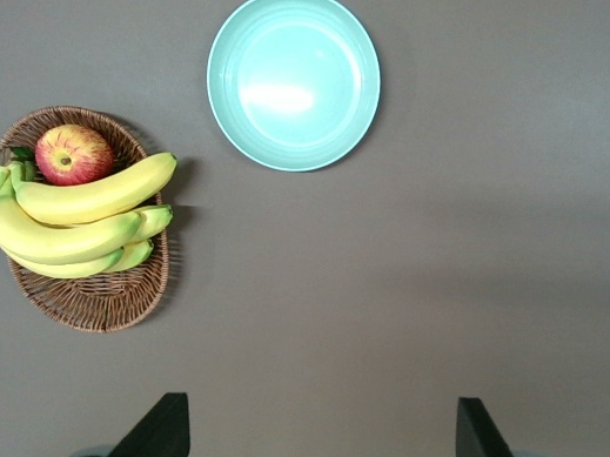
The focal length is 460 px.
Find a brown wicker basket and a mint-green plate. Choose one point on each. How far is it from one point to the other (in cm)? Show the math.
Brown wicker basket: pixel (102, 303), depth ≈ 59.3 cm
Mint-green plate: pixel (293, 60), depth ≈ 52.9 cm
Offset in the image plane ≈ 38.9 cm
Depth offset = 59.3 − 52.9 = 6.4 cm
Distance = √(offset in the image plane² + depth offset²) = √(38.9² + 6.4²) = 39.4 cm
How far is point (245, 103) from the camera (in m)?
0.539
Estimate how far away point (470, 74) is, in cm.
53.4
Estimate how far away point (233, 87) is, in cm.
53.2
